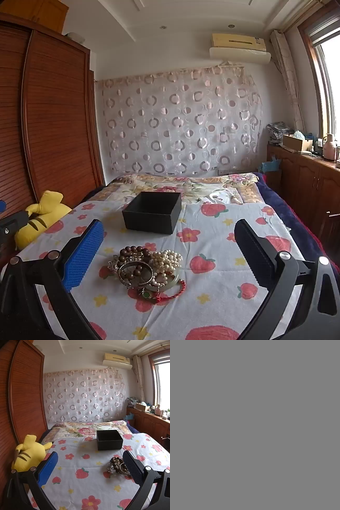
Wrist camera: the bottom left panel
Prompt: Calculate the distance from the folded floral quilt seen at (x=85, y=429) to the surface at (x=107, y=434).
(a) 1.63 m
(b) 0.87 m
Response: (b)

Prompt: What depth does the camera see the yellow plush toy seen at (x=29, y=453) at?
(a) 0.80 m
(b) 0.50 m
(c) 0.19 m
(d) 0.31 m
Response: (b)

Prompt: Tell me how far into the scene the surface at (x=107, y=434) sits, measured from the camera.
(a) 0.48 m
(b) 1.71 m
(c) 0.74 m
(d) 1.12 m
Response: (a)

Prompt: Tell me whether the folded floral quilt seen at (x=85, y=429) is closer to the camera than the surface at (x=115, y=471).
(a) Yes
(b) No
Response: (b)

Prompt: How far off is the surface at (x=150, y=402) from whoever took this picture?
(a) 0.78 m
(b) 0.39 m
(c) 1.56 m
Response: (c)

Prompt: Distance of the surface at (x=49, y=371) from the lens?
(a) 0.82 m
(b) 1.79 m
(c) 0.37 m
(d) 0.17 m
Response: (b)

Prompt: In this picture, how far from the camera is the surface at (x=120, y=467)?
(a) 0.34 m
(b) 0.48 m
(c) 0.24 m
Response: (c)

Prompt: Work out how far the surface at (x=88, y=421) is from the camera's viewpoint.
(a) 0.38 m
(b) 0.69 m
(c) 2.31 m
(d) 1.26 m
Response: (c)

